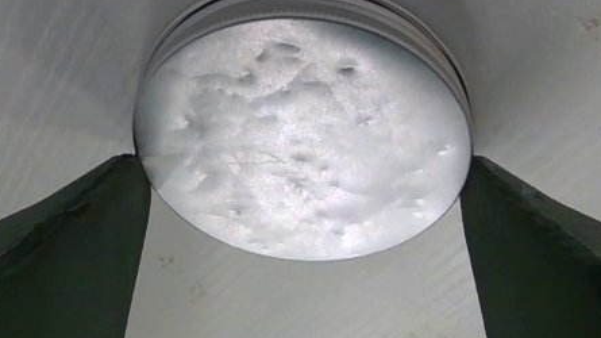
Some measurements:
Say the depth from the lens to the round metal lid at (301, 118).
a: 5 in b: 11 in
a: 5 in
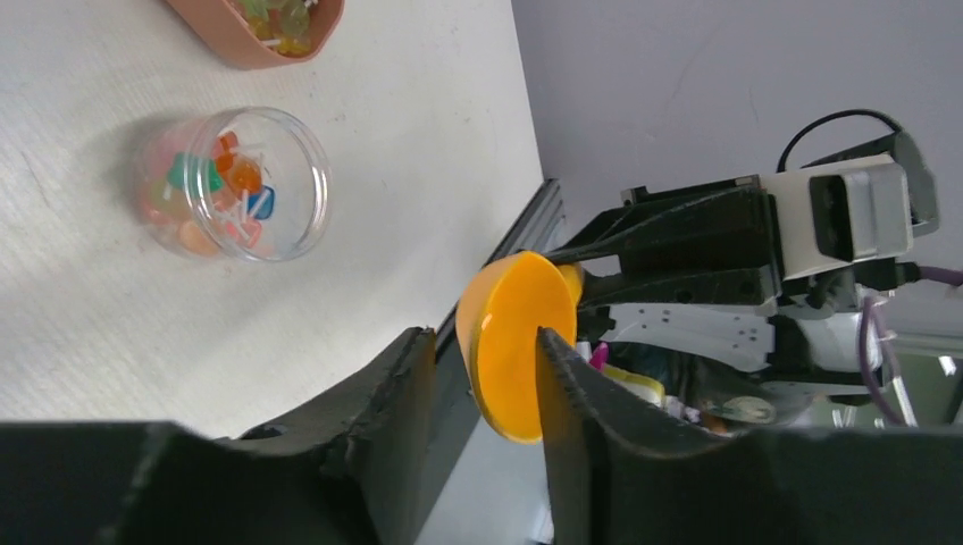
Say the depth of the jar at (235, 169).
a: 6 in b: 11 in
b: 11 in
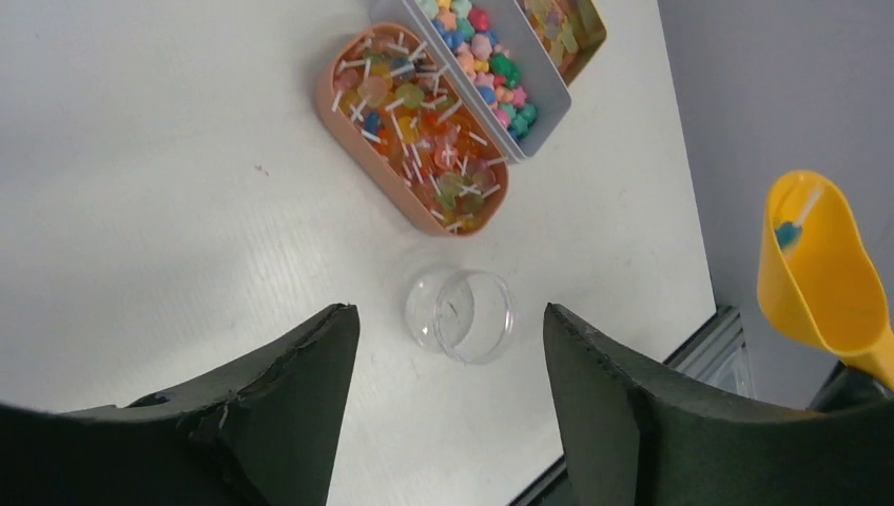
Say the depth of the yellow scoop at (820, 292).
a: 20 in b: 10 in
b: 10 in
